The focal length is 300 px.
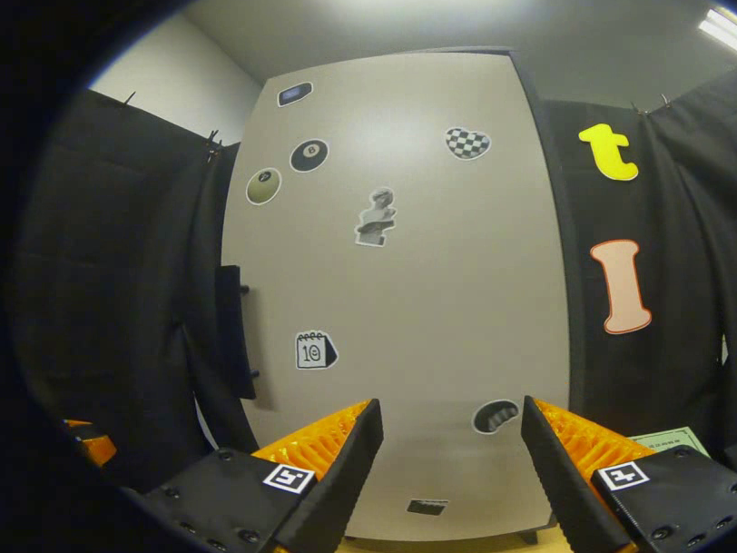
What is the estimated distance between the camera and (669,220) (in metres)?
0.464

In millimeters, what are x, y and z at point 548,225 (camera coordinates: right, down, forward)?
(165, -56, 229)

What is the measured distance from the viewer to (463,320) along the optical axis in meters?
0.241

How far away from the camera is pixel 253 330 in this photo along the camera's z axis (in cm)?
28.8

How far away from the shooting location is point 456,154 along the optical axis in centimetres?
25.9

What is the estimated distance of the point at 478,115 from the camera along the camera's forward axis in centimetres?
26.0

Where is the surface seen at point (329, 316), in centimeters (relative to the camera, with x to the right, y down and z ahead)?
(-3.7, 4.2, 27.0)

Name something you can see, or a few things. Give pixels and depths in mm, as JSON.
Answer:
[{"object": "cabinet door", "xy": [403, 311], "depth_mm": 254}]

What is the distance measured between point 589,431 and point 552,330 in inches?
6.45

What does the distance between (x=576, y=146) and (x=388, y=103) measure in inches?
31.30

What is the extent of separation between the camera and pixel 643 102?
52.0 centimetres

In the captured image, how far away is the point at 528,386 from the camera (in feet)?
0.714

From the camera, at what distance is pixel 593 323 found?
564 millimetres

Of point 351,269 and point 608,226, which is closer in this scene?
point 351,269

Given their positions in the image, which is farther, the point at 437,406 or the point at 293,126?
the point at 293,126

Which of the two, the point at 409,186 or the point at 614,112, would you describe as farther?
the point at 614,112

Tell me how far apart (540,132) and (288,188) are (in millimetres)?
285

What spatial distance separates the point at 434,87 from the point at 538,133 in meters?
0.143
